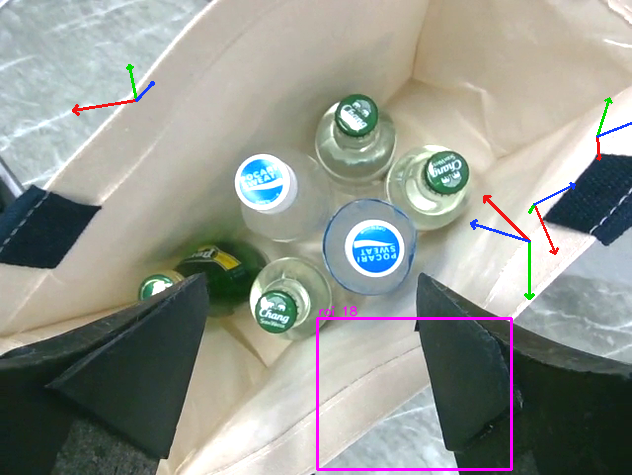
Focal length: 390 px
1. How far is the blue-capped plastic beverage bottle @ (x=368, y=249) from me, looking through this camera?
Close to 20.0 centimetres.
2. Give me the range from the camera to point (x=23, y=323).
19.3 centimetres from the camera.
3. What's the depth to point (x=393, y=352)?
Approximately 18.0 centimetres.
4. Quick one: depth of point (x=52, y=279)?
Point (x=52, y=279) sits about 18.8 centimetres away.
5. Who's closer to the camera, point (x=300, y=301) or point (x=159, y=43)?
Going with point (x=300, y=301).
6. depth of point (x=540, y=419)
Looks like 6.2 centimetres.
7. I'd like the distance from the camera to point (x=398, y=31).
26.0 centimetres or so.
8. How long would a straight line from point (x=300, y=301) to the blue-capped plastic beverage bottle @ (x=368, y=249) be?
About 7.7 centimetres.
